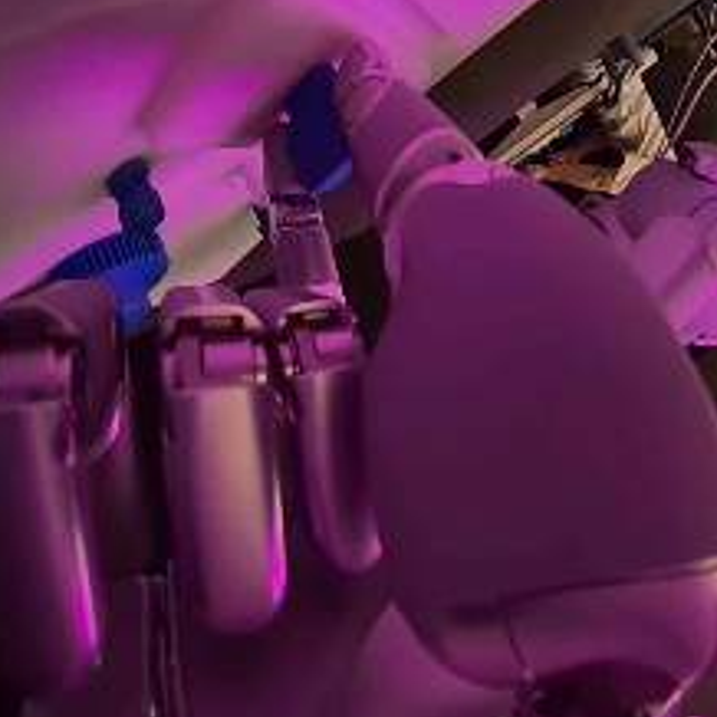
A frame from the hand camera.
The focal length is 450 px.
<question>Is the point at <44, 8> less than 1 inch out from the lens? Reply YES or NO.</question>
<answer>NO</answer>
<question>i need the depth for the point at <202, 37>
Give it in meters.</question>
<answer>In this image, the depth of the point at <202, 37> is roughly 0.085 meters.</answer>
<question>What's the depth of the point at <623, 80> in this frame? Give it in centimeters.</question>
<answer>The estimated depth of the point at <623, 80> from the camera is 116.3 centimeters.</answer>
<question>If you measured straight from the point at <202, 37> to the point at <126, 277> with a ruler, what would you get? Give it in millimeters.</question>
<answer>distance from the point at <202, 37> to the point at <126, 277> is roughly 93 millimeters</answer>
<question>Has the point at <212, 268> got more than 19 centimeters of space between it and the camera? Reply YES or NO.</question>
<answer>YES</answer>
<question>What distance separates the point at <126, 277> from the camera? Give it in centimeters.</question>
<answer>From the lens, the point at <126, 277> is about 15.5 centimeters away.</answer>
